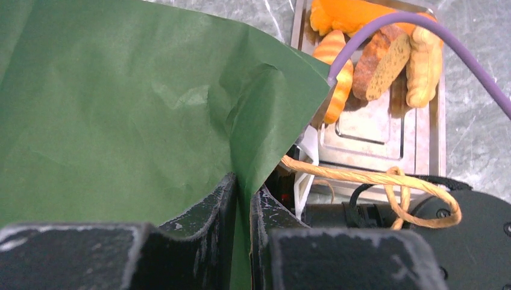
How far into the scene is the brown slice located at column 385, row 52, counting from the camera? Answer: In this image, the depth of the brown slice located at column 385, row 52 is roughly 13.7 in.
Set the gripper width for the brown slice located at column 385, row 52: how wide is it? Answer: In reality, the brown slice located at column 385, row 52 is 4.2 in wide.
